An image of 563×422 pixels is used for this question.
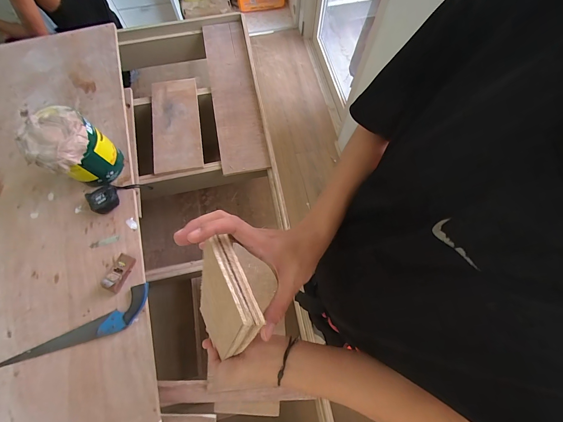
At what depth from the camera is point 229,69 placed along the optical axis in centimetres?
121.5

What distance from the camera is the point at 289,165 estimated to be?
1.539m

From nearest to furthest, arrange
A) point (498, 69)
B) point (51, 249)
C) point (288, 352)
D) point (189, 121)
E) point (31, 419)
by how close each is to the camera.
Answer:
point (498, 69)
point (288, 352)
point (31, 419)
point (51, 249)
point (189, 121)

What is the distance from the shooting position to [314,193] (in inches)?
58.26

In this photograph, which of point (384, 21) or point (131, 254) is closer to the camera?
point (131, 254)

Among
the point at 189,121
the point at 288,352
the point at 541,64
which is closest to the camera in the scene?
the point at 541,64

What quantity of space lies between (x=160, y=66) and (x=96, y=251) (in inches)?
45.78

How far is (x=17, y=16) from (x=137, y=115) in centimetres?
60.4

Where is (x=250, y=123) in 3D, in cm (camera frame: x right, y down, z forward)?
(-13.2, -37.2, 113.0)

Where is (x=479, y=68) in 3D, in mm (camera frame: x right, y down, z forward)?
(142, -102, 190)

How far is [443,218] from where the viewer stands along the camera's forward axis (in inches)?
7.77

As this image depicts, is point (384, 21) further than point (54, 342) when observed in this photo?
Yes

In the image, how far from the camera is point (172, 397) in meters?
0.794

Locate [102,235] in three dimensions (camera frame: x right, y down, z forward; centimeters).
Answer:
(-55.2, 7.5, 81.8)

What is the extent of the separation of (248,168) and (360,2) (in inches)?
57.06

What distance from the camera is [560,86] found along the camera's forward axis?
0.474ft

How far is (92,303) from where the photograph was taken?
76.1 cm

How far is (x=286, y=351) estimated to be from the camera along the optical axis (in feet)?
1.084

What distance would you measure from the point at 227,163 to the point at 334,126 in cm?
82.2

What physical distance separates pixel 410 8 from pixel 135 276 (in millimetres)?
1183

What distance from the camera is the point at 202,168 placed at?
1.090 metres

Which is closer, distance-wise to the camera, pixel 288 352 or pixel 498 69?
pixel 498 69

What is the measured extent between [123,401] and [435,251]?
843 millimetres
